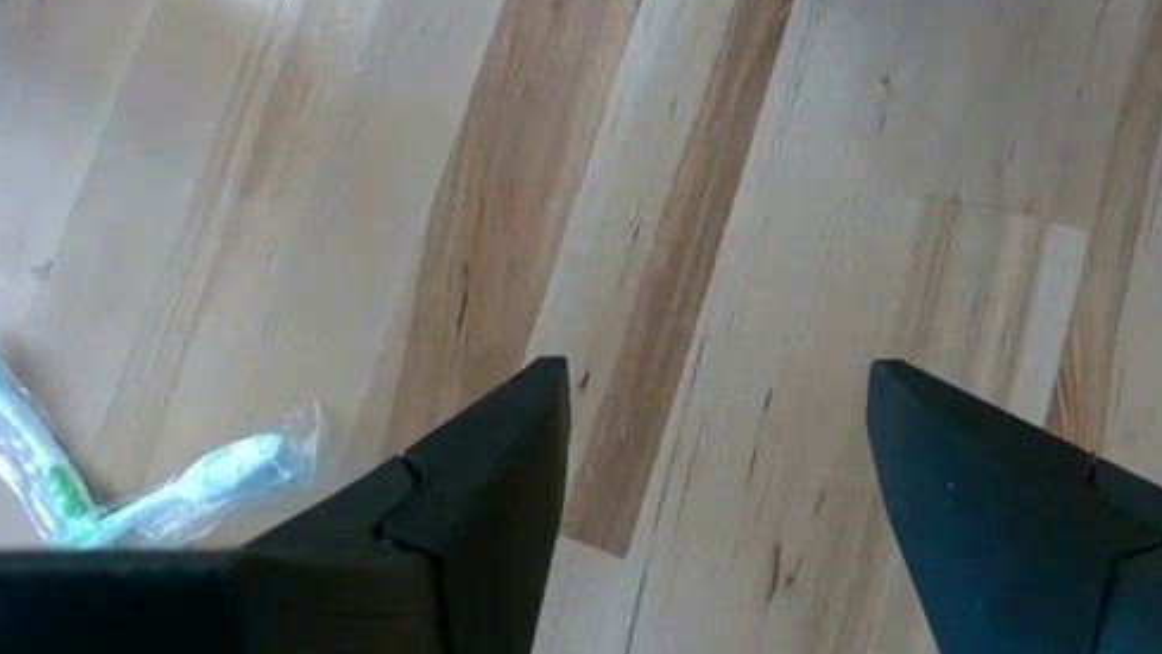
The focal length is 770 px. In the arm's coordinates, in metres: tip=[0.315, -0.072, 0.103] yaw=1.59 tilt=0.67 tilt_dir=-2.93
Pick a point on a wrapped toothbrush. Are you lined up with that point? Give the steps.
Wrapped toothbrush: pixel (93, 491)
Going straight down, the gripper lands at: (741, 455)
Error right in the image ~ -0.204 m
Error up in the image ~ -0.008 m
Image right, in the arm's axes = (cos(yaw), sin(yaw)) = (cos(1.59), sin(1.59)) = (-0.019, 1.000)
Image up, in the arm's axes = (-sin(yaw), cos(yaw)) = (-1.000, -0.019)
Move = error right * image right + error up * image up = -0.204 * (-0.019, 1.000) + (-0.008) * (-1.000, -0.019) = (0.012, -0.204) m
New position = tip + move = (0.315, -0.072) + (0.012, -0.204) = (0.327, -0.276) m
Length of the move = sqrt(0.012**2 + (-0.204)**2) = 0.204 m
Lined up (within 0.02 m)? 0.204 >= 0.02, so no
